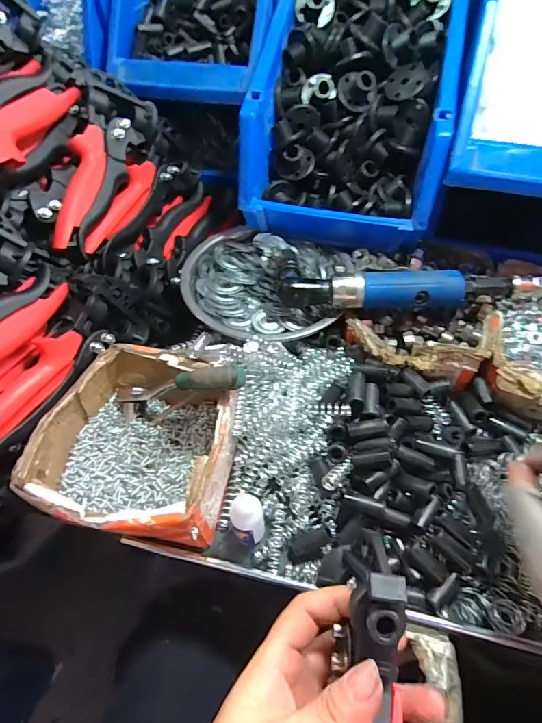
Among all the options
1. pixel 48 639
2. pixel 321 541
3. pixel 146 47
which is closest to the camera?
pixel 321 541

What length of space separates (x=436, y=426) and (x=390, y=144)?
313 mm

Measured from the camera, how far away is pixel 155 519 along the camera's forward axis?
0.30 m

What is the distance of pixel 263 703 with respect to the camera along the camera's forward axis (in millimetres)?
208

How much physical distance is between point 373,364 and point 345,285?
0.08m

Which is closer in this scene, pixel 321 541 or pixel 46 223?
pixel 321 541

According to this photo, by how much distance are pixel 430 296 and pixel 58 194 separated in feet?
1.26

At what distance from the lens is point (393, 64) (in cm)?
46.3

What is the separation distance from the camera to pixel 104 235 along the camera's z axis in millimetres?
451

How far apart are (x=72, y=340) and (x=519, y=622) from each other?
1.385 ft

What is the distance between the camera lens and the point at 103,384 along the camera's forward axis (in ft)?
1.31

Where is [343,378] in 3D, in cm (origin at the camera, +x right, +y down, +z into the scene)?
(6.9, 1.7, 39.9)

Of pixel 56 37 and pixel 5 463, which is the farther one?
pixel 56 37

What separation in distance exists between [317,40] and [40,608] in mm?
1081

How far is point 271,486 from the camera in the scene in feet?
1.24

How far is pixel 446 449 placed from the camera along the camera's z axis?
0.37 m

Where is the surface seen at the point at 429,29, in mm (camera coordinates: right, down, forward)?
(178, -372, 471)

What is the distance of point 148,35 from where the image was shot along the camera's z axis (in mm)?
537

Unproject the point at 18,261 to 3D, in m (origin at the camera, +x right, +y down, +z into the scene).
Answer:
(-0.210, -0.083, 0.348)

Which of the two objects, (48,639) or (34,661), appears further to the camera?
(48,639)

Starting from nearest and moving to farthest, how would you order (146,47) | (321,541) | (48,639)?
(321,541) → (146,47) → (48,639)

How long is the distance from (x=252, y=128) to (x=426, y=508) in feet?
1.27

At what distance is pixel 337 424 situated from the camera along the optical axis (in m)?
0.37
